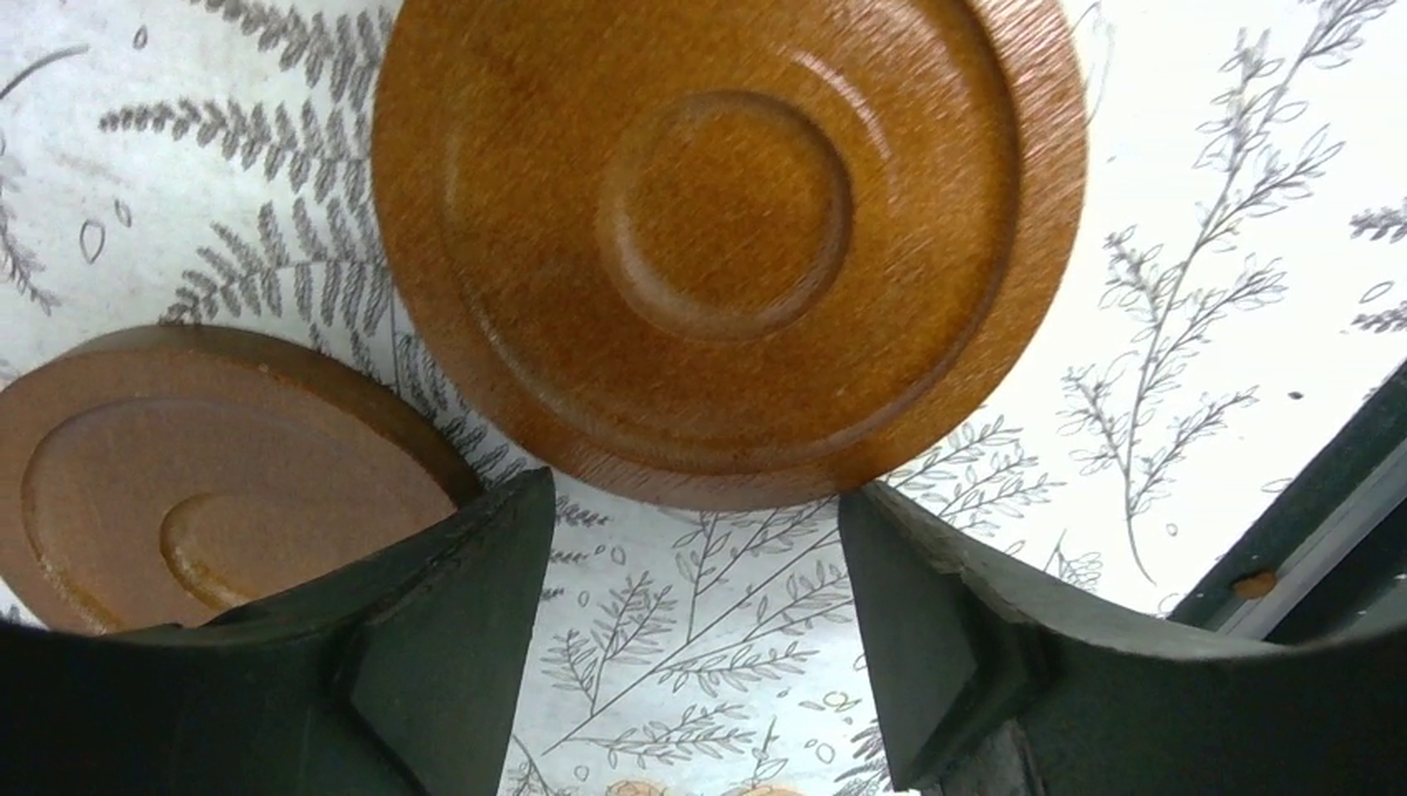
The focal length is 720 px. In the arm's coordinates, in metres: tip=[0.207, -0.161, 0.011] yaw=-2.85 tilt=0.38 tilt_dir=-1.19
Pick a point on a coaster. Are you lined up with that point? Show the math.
Coaster: at (730, 203)
Spot straight below the gripper: (696, 495)
Offset right in the picture ≈ 0.006 m
Offset up in the picture ≈ 0.062 m
Picture right, in the arm's axes = (cos(yaw), sin(yaw)) = (cos(-2.85), sin(-2.85)) = (-0.958, -0.287)
Picture up, in the arm's axes = (-sin(yaw), cos(yaw)) = (0.287, -0.958)
Move = offset right × picture right + offset up × picture up = 0.006 × (-0.958, -0.287) + 0.062 × (0.287, -0.958) = (0.012, -0.061) m
Target = tip + move = (0.207, -0.161) + (0.012, -0.061) = (0.219, -0.222) m
Distance to move = √(0.012² + (-0.061)²) = 0.062 m
Lined up (within 0.02 m)? 0.062 ≥ 0.02, so no
